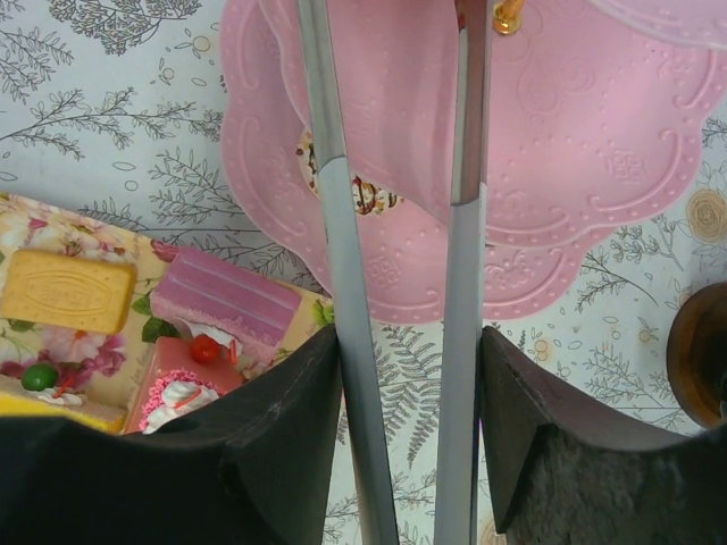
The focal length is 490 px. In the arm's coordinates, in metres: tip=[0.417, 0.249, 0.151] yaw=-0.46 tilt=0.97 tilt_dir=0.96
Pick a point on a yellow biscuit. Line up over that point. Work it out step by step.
Yellow biscuit: at (68, 292)
Going straight down, the gripper lands at: (359, 327)
Offset right in the image ≈ -0.149 m
Offset up in the image ≈ 0.019 m
Image right, in the arm's axes = (cos(yaw), sin(yaw)) = (cos(-0.46), sin(-0.46)) = (0.896, -0.444)
Image up, in the arm's axes = (-sin(yaw), cos(yaw)) = (0.444, 0.896)
Move = offset right × image right + offset up × image up = -0.149 × (0.896, -0.444) + 0.019 × (0.444, 0.896) = (-0.125, 0.083) m
Goal = tip + move = (0.417, 0.249) + (-0.125, 0.083) = (0.292, 0.332) m
Distance to move = √((-0.125)² + 0.083²) = 0.150 m
Already lined up (within 0.02 m)? 0.150 ≥ 0.02, so no
